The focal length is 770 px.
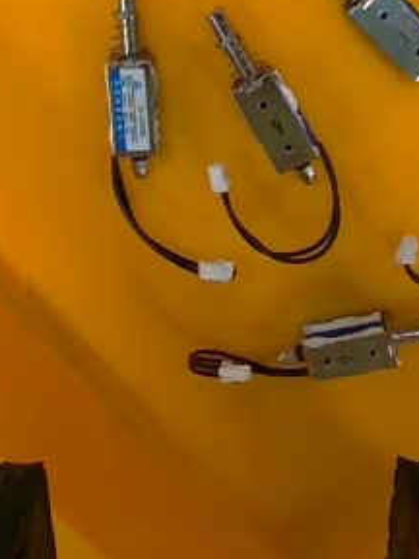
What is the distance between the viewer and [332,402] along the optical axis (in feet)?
0.935

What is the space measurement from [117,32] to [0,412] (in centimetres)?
11.5

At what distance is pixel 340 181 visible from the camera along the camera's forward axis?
0.245m

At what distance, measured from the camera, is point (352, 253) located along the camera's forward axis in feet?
0.844

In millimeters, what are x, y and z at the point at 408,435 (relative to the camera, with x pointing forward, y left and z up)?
(291, -72, -55)

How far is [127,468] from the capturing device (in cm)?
26.4

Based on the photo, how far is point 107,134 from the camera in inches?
9.46

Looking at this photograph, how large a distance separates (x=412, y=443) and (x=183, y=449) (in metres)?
0.083

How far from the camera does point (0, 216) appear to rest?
255mm

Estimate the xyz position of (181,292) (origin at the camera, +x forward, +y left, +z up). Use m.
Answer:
(0.266, 0.010, -0.003)

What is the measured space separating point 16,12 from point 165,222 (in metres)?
0.082

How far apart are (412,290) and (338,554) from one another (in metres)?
0.115

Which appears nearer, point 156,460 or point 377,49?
point 377,49

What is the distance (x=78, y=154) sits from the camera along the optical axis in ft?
0.799

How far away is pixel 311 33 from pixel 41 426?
143 mm

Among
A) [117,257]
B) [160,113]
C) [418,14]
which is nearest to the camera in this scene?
[418,14]

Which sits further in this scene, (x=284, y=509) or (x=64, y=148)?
(x=284, y=509)

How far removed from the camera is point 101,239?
25.8 cm

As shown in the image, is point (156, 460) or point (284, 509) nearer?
point (156, 460)

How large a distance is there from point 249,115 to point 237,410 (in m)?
0.114

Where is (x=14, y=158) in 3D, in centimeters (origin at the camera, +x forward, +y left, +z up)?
(24.5, 6.3, 3.9)

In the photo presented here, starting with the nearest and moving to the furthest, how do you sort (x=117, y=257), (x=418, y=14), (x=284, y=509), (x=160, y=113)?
(x=418, y=14) → (x=160, y=113) → (x=117, y=257) → (x=284, y=509)

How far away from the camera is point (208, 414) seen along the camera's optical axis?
28.9 centimetres
